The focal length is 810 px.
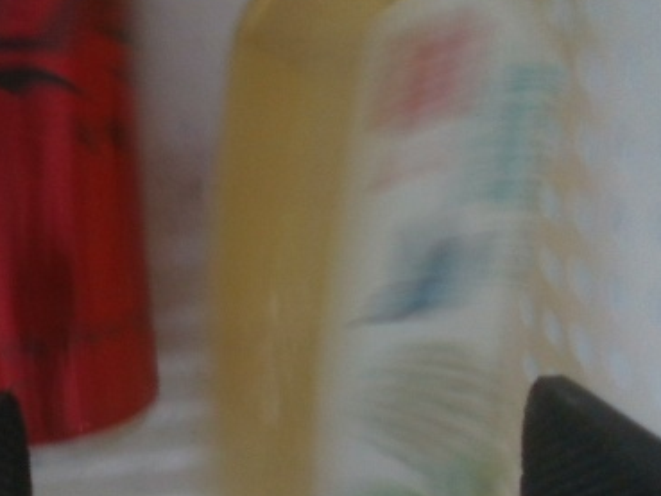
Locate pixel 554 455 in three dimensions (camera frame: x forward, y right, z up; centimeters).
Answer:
(11.1, 2.9, -2.7)

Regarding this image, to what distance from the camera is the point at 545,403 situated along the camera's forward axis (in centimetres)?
11.3

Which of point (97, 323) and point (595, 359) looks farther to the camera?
point (595, 359)

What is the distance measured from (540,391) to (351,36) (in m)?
0.12

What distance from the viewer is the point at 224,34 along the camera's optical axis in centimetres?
21.1

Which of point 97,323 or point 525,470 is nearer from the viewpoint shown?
point 525,470

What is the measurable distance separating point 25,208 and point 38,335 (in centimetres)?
3.0

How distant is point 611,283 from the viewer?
240mm

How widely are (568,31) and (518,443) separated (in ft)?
0.38

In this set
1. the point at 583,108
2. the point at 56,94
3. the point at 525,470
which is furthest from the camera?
the point at 583,108

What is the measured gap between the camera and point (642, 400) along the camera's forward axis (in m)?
0.24

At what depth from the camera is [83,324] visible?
18.9cm

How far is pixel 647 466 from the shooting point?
0.09 m

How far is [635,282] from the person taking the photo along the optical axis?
24.0 cm

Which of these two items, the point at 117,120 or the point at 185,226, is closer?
the point at 117,120

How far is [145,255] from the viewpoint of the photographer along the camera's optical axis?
0.721 feet

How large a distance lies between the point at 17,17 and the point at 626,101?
162mm

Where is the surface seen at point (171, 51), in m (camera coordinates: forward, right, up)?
(0.211, -0.042, 0.052)

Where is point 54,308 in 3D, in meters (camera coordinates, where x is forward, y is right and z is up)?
(0.185, -0.065, -0.014)

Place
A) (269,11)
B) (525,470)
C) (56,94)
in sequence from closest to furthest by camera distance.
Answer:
(525,470), (56,94), (269,11)

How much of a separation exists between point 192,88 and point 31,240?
61 mm

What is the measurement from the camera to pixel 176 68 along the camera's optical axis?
8.34 inches
